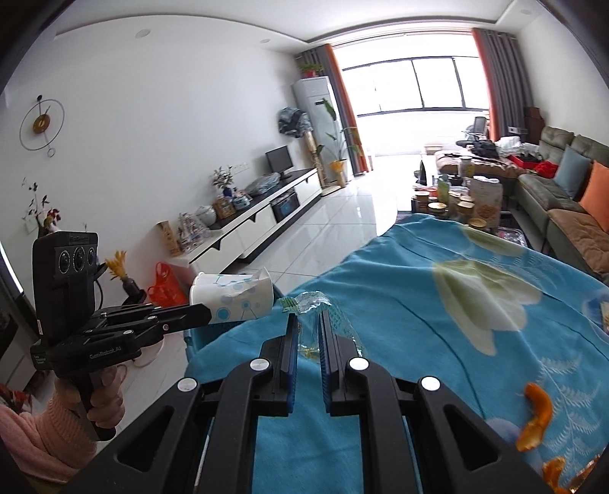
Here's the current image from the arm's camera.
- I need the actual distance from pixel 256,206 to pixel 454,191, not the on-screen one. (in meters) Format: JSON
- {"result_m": 1.55}
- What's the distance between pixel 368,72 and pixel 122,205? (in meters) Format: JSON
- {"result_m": 4.38}
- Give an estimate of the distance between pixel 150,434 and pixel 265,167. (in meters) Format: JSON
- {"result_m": 2.72}
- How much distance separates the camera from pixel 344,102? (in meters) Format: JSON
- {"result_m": 2.80}
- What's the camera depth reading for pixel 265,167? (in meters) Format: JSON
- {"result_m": 2.47}
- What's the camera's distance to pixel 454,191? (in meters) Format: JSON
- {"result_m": 0.89}
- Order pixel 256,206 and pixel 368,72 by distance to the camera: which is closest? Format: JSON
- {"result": "pixel 256,206"}
